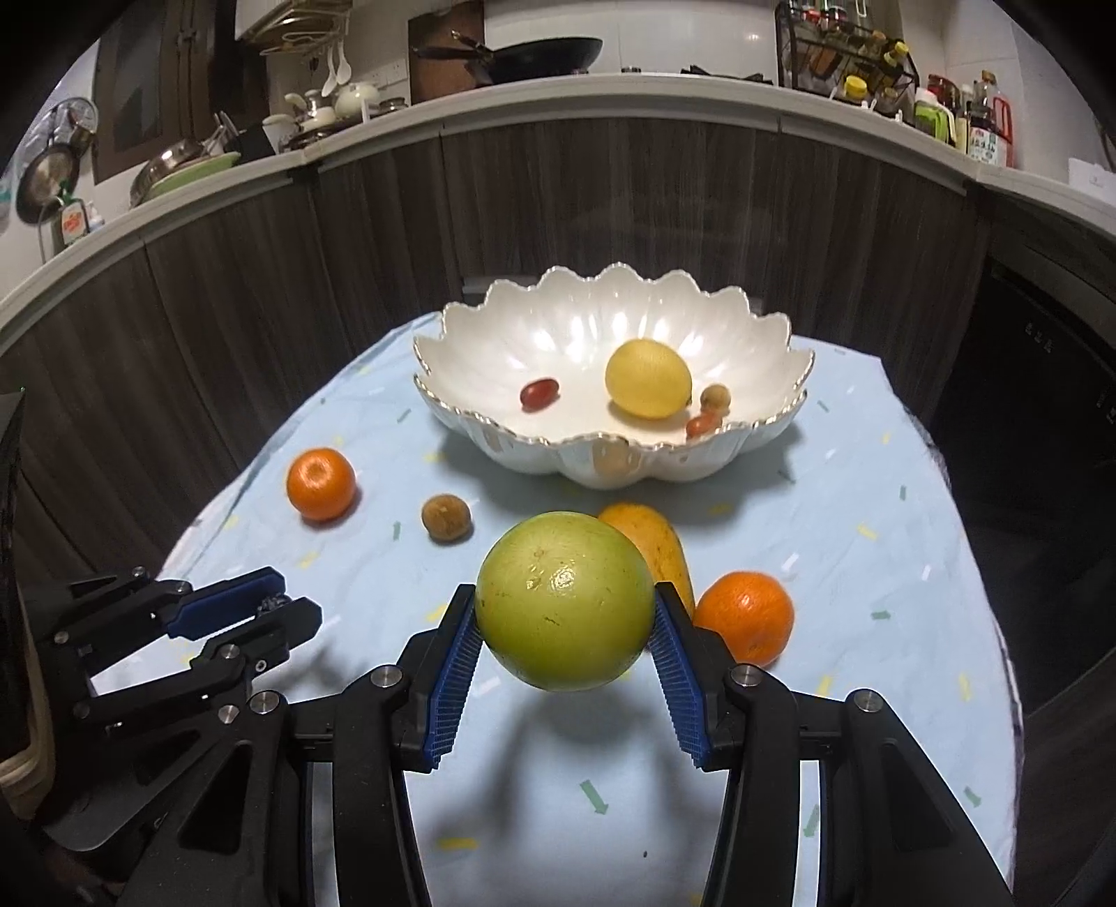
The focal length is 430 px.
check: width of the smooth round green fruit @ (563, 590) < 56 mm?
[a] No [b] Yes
[b]
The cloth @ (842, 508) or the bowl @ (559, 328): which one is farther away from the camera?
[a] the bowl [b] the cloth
[a]
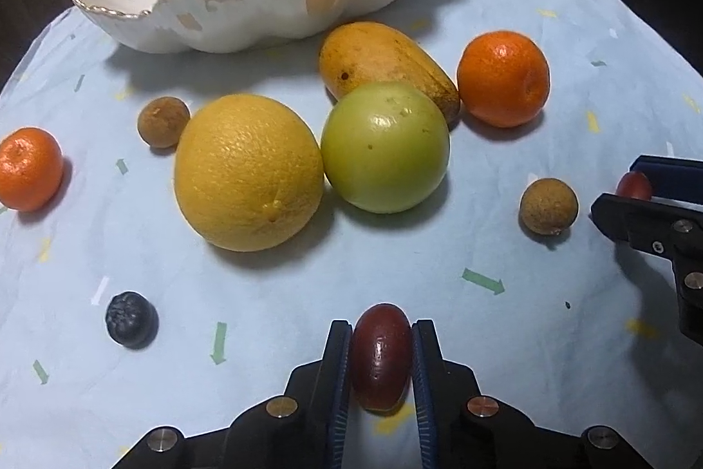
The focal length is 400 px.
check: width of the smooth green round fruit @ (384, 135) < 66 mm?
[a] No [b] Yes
[b]
